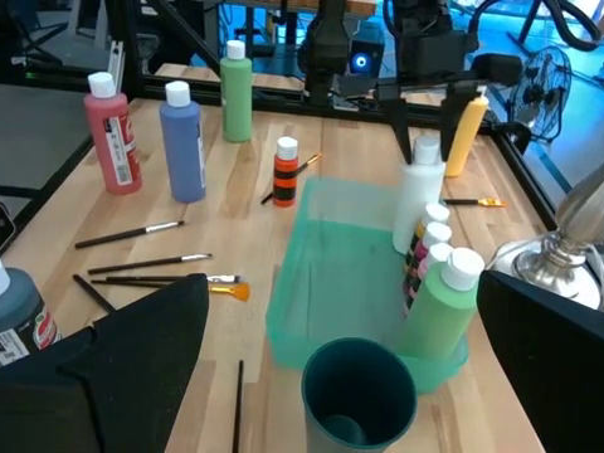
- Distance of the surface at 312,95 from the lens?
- 80.1 cm.
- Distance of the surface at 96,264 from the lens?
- 48.5 cm.
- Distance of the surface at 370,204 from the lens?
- 55.7 cm.
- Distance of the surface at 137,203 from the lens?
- 57.5 cm.
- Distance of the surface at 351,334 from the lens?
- 44.4 cm.
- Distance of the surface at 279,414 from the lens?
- 37.3 cm.
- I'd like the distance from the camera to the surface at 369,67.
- 243.3 cm.
